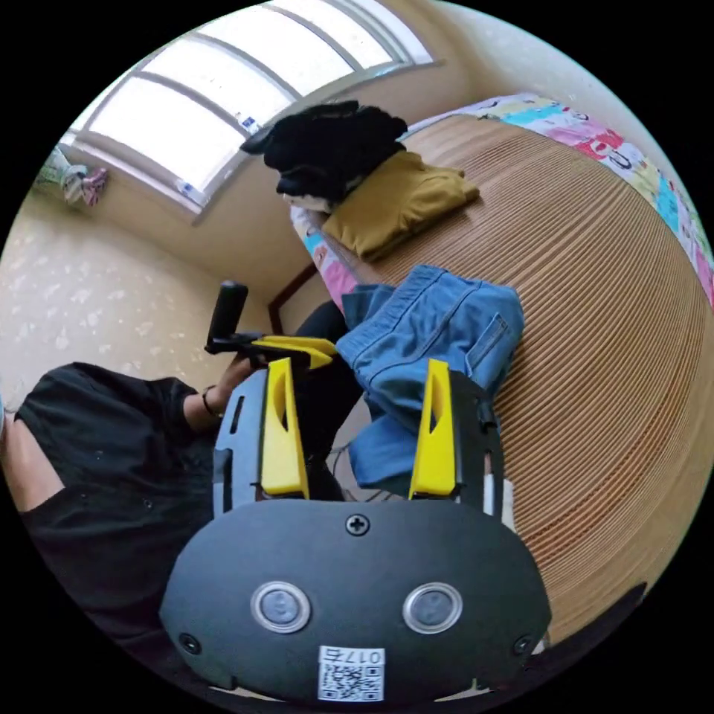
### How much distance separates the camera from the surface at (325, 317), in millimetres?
433

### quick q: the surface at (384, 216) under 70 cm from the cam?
yes

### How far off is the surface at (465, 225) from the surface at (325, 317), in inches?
12.9

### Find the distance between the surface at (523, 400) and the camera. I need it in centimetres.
20.6

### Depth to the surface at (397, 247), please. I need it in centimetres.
36.5

